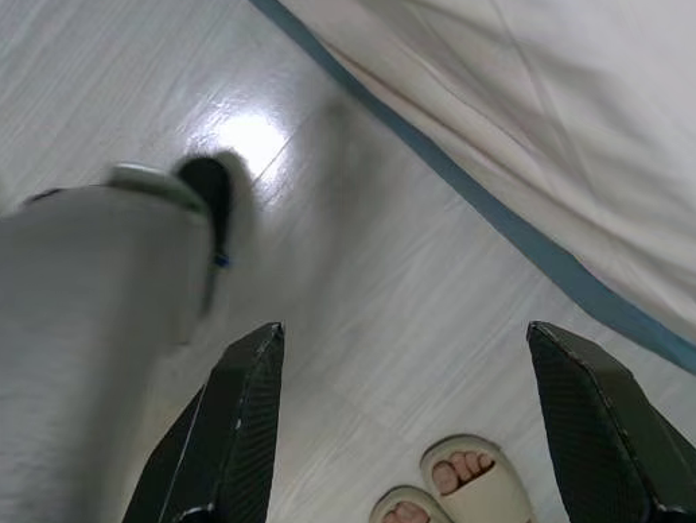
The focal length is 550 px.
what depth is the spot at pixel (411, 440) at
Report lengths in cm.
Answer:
69.0cm
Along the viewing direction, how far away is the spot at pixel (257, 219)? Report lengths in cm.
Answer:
62.4cm
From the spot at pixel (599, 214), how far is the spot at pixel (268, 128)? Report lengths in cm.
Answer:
41.8cm
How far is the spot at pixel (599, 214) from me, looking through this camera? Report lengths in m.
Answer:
0.265m
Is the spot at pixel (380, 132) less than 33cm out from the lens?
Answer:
No
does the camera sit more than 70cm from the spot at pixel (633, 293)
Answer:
No
